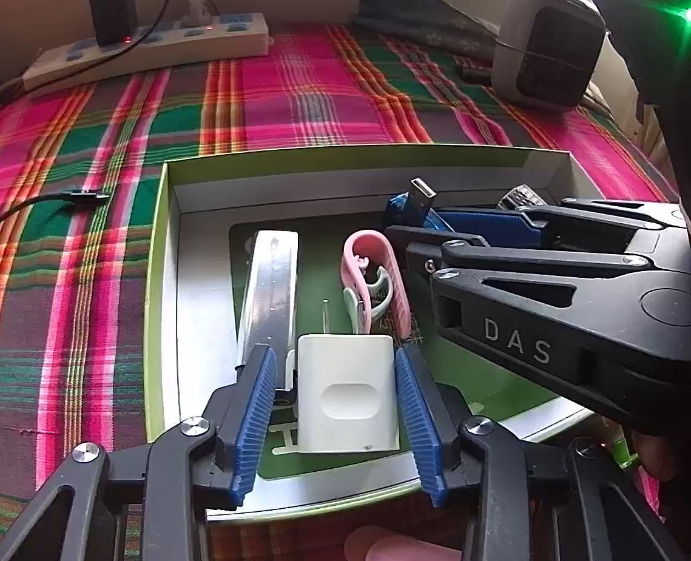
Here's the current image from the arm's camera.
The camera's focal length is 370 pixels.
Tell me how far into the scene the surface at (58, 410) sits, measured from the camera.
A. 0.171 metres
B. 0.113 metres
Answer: B.
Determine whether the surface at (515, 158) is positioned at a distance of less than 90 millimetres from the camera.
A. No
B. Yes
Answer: A.
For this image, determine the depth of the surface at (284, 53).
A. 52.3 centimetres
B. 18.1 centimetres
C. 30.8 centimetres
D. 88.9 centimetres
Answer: C.
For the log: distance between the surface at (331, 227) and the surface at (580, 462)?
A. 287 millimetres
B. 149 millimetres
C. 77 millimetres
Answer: B.
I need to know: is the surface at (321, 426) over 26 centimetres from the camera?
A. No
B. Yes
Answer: A.
